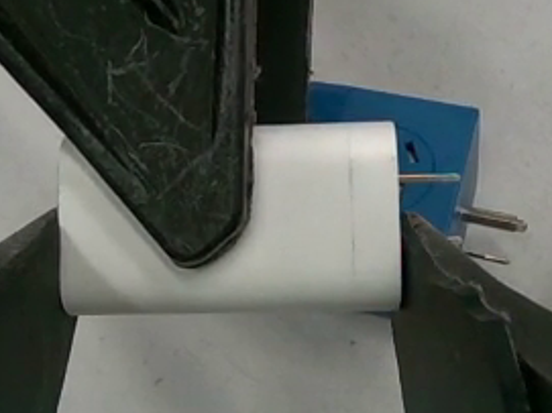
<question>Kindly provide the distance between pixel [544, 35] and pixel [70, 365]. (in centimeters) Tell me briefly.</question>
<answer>Close to 23.2 cm.</answer>
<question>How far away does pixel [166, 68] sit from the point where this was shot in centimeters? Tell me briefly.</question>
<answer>Maybe 12.0 cm.</answer>
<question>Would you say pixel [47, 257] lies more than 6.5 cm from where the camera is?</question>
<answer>yes</answer>
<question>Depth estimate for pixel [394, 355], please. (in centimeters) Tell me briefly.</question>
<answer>I'd say 28.5 cm.</answer>
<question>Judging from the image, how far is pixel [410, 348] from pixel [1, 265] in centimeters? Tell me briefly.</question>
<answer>I get 6.5 cm.</answer>
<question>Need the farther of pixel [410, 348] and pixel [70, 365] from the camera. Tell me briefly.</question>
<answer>It's pixel [70, 365].</answer>
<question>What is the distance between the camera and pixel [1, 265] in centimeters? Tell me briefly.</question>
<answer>Approximately 11.2 cm.</answer>
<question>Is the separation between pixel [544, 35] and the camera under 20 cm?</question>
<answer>no</answer>
